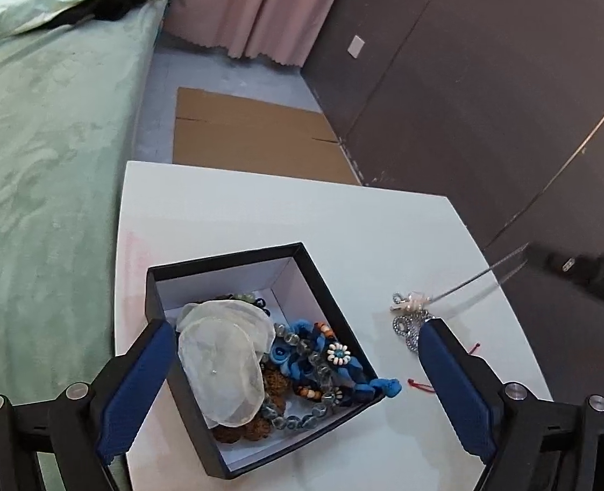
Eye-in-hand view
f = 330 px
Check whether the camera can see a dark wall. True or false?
True
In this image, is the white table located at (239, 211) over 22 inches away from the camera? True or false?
False
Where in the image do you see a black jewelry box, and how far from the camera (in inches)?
(319, 281), 8 inches
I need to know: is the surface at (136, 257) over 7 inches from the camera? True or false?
True
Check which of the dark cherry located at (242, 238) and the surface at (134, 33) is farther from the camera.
No dark cherry in this image
